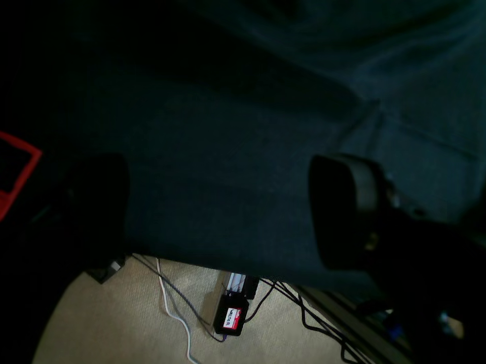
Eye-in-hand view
Q1. Give me the depth of the power box at 230,314.
A1. 36.5 inches

Q2. Can you tell if the point at 275,125 is closer to the camera than the point at 204,334?
A2. yes

Q3. Which one is more in the foreground, the point at 460,190 or the point at 370,171?
A3. the point at 370,171

Q4. What depth does the camera see the point at 86,146 at?
A4. 7.7 inches

Q5. Measure the straight-line distance from the power box at 230,314 to the point at 204,334.
A5. 5.0 inches

Q6. Let me check the distance from the point at 275,125 to the point at 86,146.
A6. 6.0 inches

Q7. I need the actual distance from the point at 370,171 to the point at 460,190, not the on-screen one.
A7. 12.1 inches

